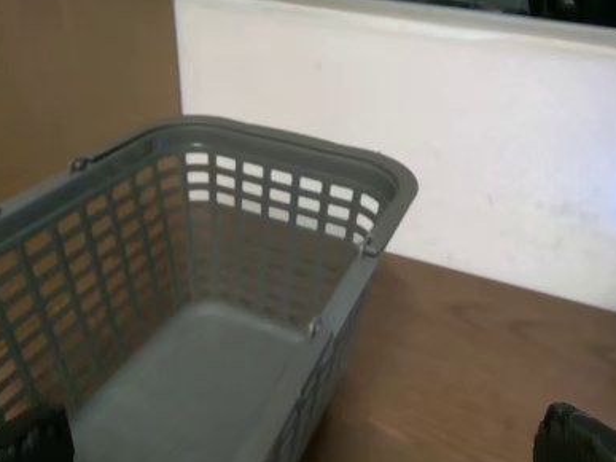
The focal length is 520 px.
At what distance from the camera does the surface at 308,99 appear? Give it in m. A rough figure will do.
Depth: 0.81m.
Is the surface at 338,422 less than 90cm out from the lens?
yes
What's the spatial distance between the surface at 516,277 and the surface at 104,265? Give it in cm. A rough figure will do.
About 61cm apart.
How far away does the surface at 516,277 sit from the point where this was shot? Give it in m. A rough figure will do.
Its depth is about 0.81m.
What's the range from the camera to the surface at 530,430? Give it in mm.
Around 587mm.
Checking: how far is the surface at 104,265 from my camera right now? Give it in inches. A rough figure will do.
The camera is 21in from the surface at 104,265.
